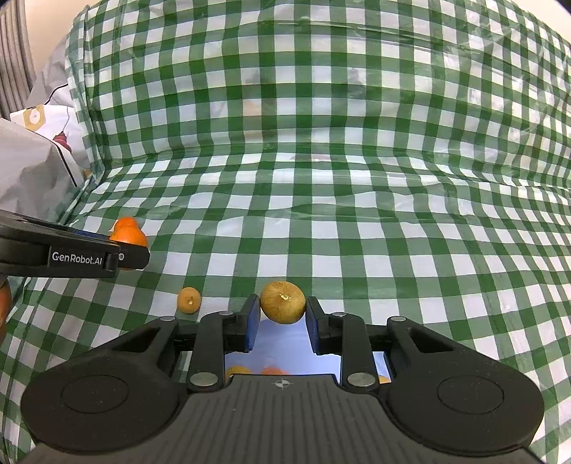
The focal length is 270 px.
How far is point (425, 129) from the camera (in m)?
0.43
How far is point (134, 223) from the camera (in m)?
0.34
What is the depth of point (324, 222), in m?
0.35
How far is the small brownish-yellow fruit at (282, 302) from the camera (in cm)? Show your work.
Actual span ~ 2.3 cm
Edges: (282, 281), (282, 323)
Span in the image = 323 - 281 = 42 px
Depth = focal length * actual span / span in the image = 270 * 2.3 / 42 = 14.8 cm
